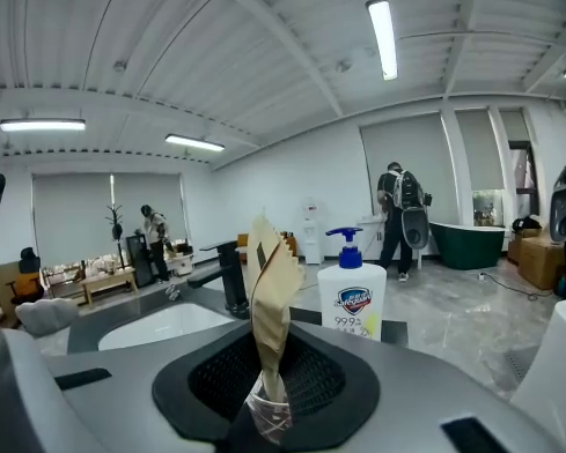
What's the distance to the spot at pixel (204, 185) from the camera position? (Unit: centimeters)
468.5 centimeters
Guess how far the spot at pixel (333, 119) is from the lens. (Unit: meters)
2.964 meters
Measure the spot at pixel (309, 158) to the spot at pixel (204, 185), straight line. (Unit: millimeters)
3049 millimeters
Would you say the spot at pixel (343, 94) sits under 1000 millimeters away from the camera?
Nope
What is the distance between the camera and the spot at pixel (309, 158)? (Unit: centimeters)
355.8 centimeters
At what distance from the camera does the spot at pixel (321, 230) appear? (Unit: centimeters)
362.8 centimeters
